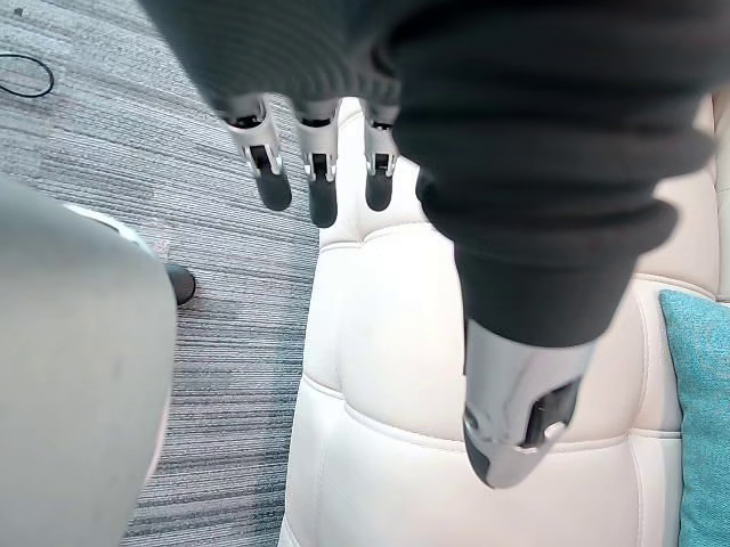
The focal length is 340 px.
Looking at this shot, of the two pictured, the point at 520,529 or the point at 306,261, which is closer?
the point at 520,529

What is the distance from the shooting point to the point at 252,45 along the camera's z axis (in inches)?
2.38

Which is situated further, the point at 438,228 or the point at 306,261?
the point at 306,261

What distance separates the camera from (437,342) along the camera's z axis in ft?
0.990

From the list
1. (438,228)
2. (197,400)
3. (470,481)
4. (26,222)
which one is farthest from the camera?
(197,400)

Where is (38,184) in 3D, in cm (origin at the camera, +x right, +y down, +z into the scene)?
(-43.3, -12.7, 44.4)

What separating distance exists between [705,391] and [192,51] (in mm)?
534

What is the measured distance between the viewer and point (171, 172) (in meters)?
0.509

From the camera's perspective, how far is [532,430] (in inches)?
2.90

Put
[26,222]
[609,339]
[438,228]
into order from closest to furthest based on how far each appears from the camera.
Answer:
[438,228] < [26,222] < [609,339]

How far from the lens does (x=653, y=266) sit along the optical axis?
0.403m

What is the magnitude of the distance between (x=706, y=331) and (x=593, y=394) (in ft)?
0.536

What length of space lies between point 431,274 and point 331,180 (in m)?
0.171

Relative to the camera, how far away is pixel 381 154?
15.3 cm

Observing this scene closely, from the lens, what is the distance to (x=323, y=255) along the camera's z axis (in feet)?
1.681

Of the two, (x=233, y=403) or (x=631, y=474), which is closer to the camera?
(x=631, y=474)

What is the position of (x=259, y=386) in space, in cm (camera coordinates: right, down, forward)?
(-18.0, 16.2, 54.0)

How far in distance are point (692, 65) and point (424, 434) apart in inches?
11.97

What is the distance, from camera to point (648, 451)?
39.3 cm

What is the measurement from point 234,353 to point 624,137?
556 millimetres

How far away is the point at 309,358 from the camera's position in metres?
0.489

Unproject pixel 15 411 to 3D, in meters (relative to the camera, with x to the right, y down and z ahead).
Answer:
(-0.117, 0.042, 0.111)

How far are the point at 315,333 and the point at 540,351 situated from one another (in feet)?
1.452
